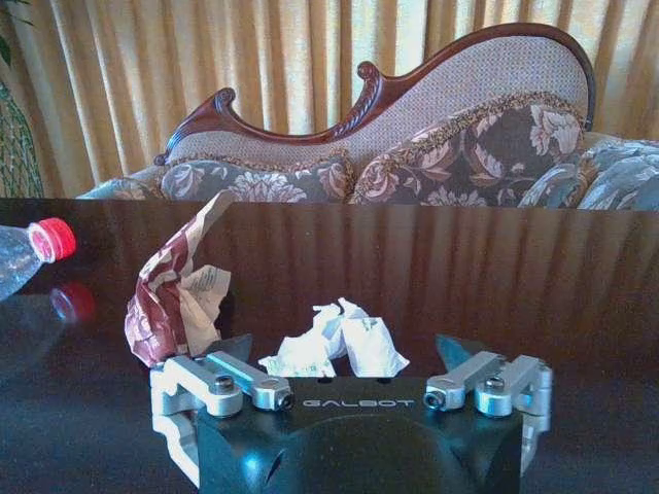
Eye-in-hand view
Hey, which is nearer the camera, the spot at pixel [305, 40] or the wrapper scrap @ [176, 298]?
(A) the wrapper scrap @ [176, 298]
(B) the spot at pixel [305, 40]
(A)
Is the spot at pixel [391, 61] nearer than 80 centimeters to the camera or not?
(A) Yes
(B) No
(B)
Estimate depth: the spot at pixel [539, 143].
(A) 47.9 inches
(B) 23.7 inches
(A)
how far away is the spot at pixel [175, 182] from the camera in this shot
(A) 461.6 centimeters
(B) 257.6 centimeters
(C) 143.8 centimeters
(C)
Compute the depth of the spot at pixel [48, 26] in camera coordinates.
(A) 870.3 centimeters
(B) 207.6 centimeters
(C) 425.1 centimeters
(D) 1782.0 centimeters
(B)
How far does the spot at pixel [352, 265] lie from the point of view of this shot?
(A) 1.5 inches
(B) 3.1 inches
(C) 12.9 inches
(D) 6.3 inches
(C)
